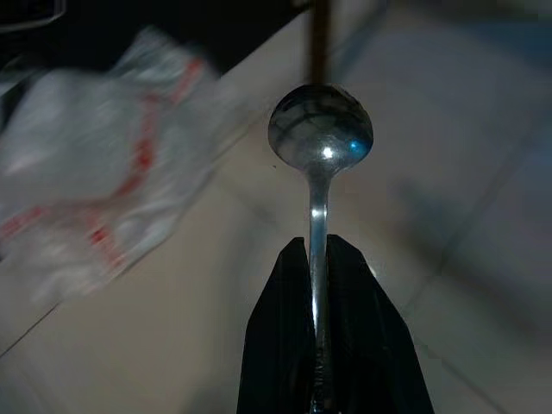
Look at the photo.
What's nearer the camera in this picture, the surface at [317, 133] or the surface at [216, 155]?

the surface at [317, 133]

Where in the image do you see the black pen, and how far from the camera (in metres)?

not in view

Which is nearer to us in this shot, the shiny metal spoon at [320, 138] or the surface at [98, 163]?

the shiny metal spoon at [320, 138]

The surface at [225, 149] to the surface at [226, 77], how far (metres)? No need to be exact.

~0.22 m

